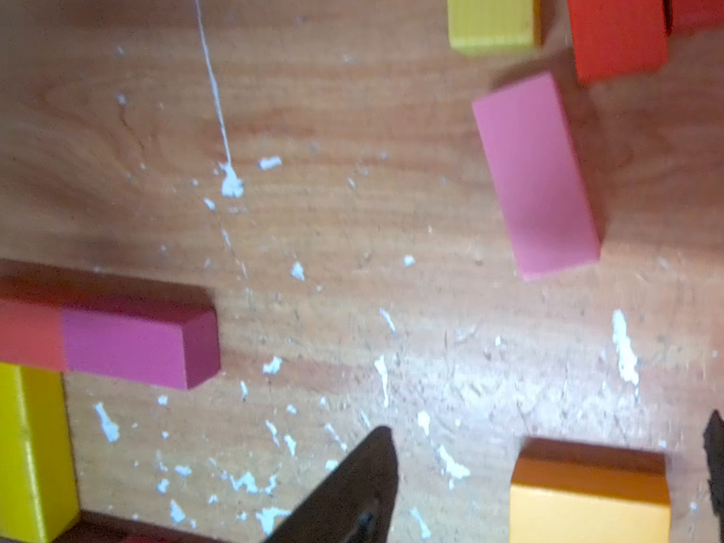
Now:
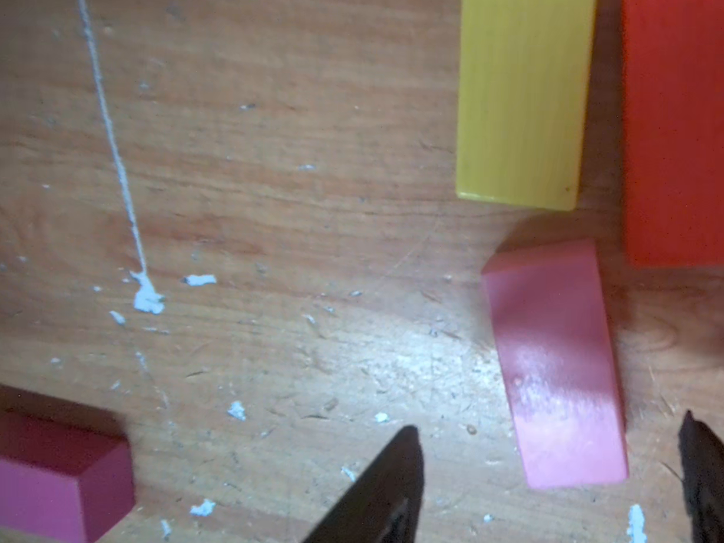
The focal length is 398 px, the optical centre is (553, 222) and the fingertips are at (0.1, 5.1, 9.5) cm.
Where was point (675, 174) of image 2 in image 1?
out of view
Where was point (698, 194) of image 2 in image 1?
[619, 7]
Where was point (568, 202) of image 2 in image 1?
[529, 35]
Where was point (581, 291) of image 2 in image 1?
[545, 102]
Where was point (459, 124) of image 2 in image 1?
out of view
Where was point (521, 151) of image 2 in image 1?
[492, 0]
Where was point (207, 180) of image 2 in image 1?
[274, 81]
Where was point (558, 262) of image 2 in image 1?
[526, 82]
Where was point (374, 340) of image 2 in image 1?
[399, 193]
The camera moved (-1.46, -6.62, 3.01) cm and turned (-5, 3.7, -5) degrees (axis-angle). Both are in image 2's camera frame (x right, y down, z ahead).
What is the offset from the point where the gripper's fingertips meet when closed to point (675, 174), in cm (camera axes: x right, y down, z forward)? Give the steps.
Match in image 1: out of view, so can't triangulate
Depth by eye ≈ 9.1 cm
Right of the camera = (x - centre x) · depth / focal length = (675 - 553) · 9.1 / 398 = 2.8 cm
Down from the camera = (y - centre y) · depth / focal length = (174 - 222) · 9.1 / 398 = -1.1 cm
From the fingertips = (right, down, depth) - fingertips = (2.8, -1.1, 9.1) - (0.1, 5.1, 9.5) = (2.7, -6.2, -0.4) cm
Is that point where the fingertips would close? no
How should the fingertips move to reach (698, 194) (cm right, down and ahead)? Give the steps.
Match in image 1: (619, 7)
Lens distortion: small, but non-square pixels can throw off triangulation
Depth by eye ≈ 9.1 cm
Right of the camera = (x - centre x) · depth / focal length = (698 - 553) · 9.1 / 398 = 3.3 cm
Down from the camera = (y - centre y) · depth / focal length = (194 - 222) · 9.1 / 398 = -0.6 cm
From the fingertips = (right, down, depth) - fingertips = (3.3, -0.6, 9.1) - (0.1, 5.1, 9.5) = (3.2, -5.7, -0.4) cm
Is that point where the fingertips would close? no
